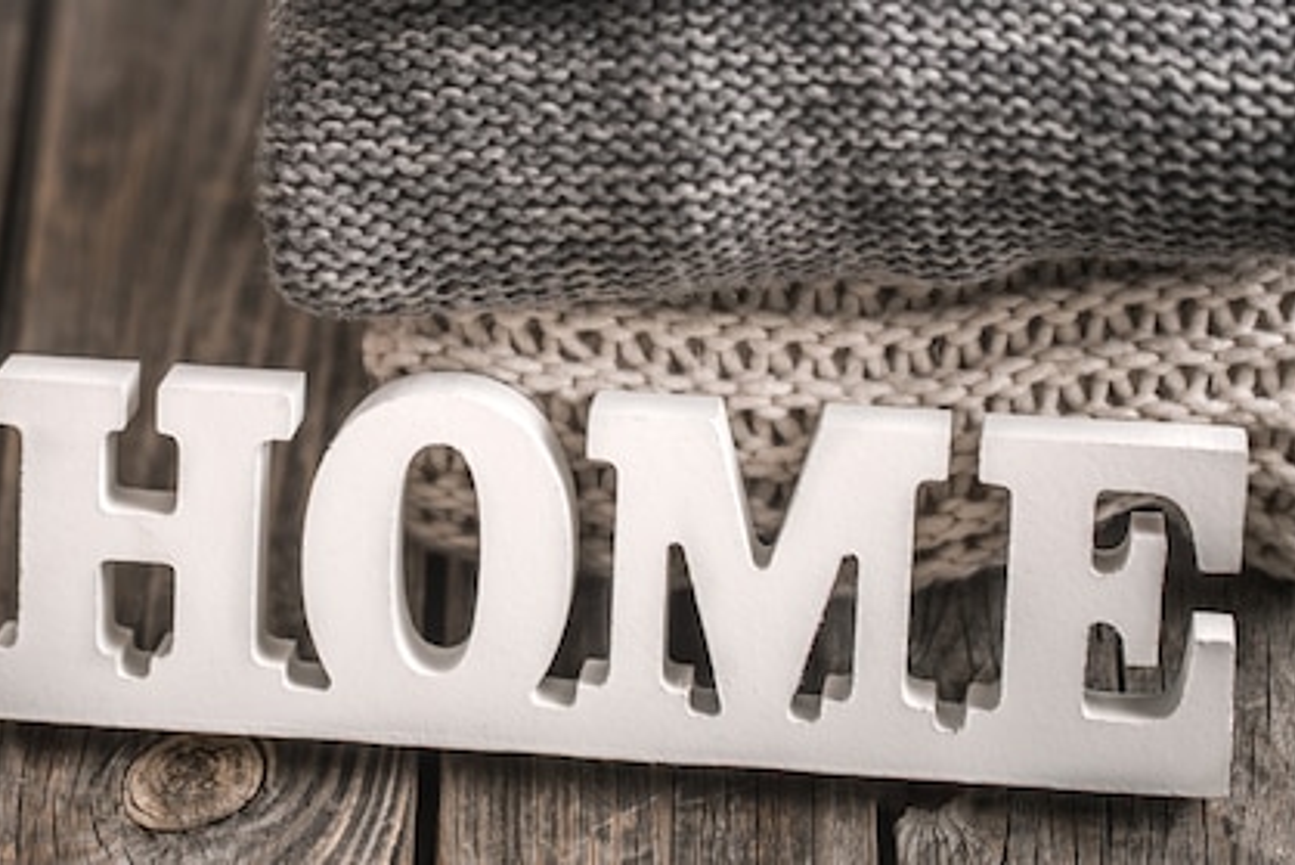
Guess the length of the white wooden sign. Reply in plain English. Answer: It comes to about 260 mm.
Distance of the white wooden sign from the lens? Reply in plain English. Answer: That's 791 mm.
